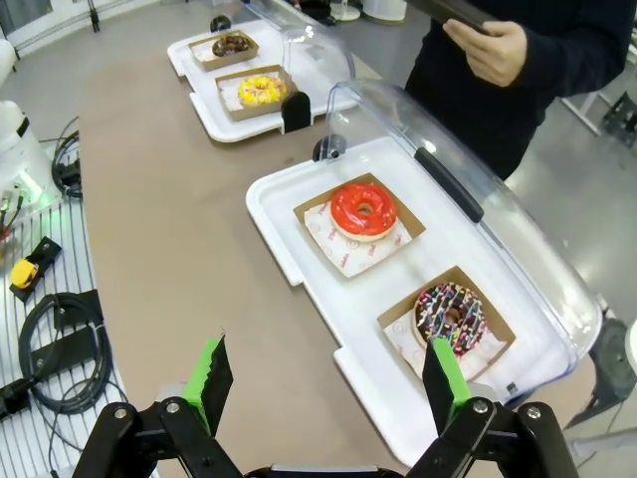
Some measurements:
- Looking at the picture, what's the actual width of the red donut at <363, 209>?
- approx. 93 mm
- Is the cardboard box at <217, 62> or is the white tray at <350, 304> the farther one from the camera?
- the cardboard box
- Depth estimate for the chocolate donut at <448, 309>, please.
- approx. 423 mm
